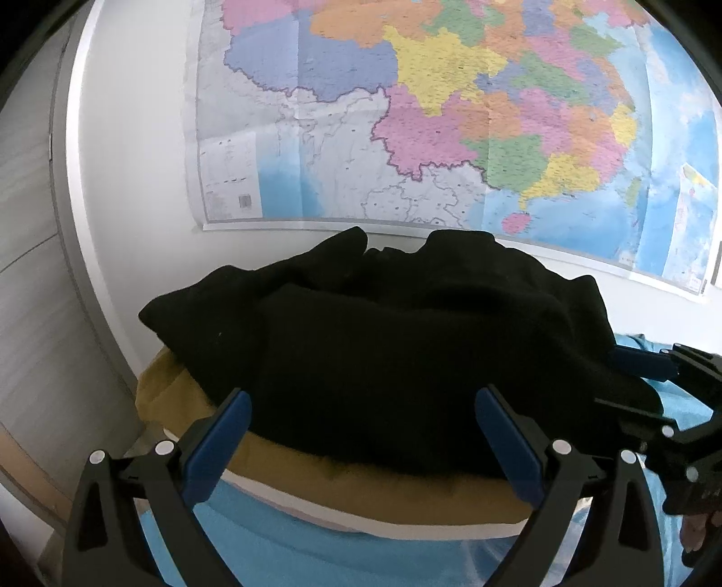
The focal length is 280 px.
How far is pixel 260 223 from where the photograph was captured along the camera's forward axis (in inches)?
15.45

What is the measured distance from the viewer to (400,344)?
14.3 centimetres

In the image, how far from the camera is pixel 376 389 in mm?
135

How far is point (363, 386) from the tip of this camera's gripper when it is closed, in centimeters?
0.8

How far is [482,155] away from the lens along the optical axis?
0.26 metres

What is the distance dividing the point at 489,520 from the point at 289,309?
0.603 ft

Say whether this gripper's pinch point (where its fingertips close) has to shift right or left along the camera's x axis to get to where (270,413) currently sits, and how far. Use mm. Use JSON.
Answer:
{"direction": "left", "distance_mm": 52}

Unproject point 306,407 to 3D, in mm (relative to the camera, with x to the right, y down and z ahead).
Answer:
(-29, 52, 143)

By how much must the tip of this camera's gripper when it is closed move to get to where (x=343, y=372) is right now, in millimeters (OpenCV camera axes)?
(-8, -3, 12)

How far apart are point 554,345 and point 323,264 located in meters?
0.17

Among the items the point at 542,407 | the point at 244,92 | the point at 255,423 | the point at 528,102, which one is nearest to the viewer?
the point at 542,407

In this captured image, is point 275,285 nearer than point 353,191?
Yes

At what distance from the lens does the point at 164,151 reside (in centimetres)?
36.9

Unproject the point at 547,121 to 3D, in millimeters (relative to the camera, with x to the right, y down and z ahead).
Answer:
(213, -216, 203)

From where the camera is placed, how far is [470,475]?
4.91 inches

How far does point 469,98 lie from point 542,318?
0.838ft

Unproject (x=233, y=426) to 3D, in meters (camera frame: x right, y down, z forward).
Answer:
(-0.047, 0.042, 0.089)

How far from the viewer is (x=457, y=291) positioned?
16.7 cm

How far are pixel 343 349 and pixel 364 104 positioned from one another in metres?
0.29

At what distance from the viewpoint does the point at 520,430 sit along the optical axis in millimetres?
72

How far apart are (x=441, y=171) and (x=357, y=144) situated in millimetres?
106

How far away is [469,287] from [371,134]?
0.773 feet

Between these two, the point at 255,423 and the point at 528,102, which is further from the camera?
the point at 528,102

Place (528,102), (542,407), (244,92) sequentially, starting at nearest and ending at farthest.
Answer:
(542,407) < (528,102) < (244,92)

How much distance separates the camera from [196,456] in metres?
0.06

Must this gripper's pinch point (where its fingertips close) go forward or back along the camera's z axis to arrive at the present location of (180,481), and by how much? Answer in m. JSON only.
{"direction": "back", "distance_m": 0.077}

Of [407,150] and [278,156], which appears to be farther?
[278,156]
